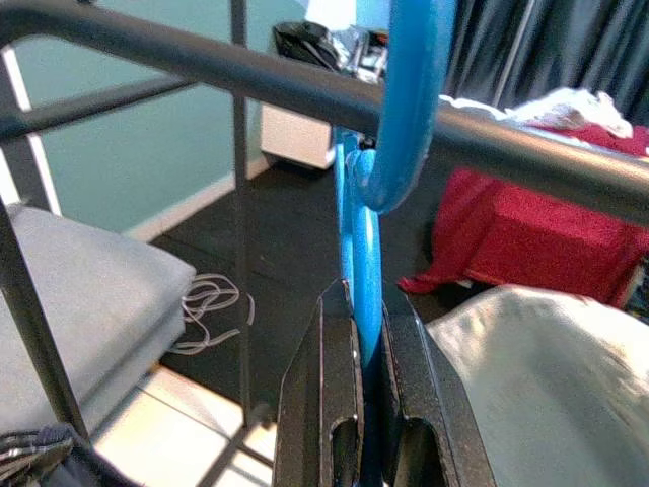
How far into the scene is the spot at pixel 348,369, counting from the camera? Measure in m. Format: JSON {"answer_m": 0.07}
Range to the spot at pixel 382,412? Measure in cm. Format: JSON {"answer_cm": 7}
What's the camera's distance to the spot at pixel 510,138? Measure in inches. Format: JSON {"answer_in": 5}
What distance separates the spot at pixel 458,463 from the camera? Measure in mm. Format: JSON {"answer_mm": 61}
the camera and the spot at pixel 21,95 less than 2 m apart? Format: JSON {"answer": true}
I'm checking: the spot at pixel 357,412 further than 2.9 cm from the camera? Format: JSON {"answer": true}
